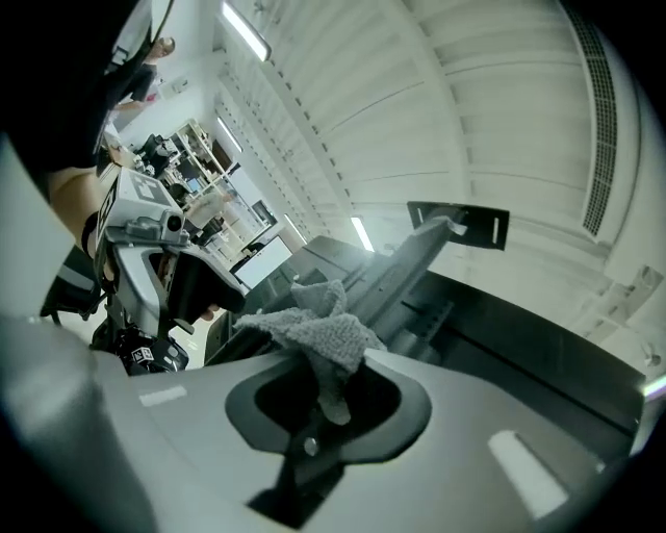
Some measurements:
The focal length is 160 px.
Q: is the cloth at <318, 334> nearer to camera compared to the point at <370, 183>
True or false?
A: True.
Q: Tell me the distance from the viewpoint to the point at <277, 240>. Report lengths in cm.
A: 229.2cm from the camera.
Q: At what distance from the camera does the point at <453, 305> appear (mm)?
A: Approximately 253mm.
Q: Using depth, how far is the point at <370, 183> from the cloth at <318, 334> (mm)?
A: Somewhere around 2151mm.
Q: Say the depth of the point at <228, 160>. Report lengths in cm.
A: About 384.0cm.
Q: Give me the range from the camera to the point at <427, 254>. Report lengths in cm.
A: Depth: 24.0cm.
